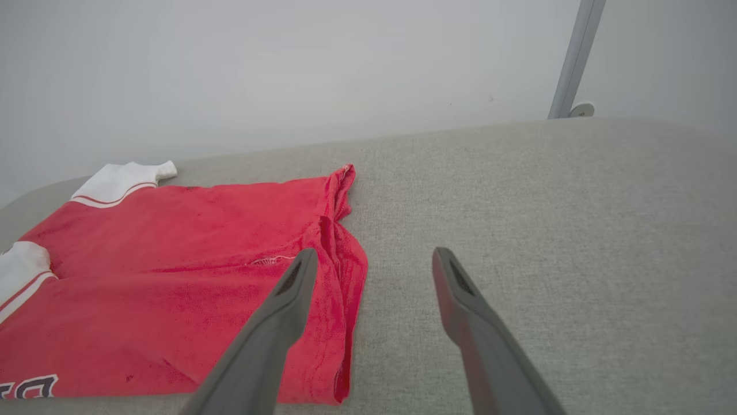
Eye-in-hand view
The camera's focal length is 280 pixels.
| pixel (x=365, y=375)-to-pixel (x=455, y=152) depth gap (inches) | 5.9 |
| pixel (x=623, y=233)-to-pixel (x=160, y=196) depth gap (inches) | 4.3 |
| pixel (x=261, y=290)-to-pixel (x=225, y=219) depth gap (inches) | 2.8 |
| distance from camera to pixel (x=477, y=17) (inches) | 15.8 |
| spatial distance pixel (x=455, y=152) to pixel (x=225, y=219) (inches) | 10.2 |
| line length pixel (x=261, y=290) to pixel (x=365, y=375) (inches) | 3.9 |
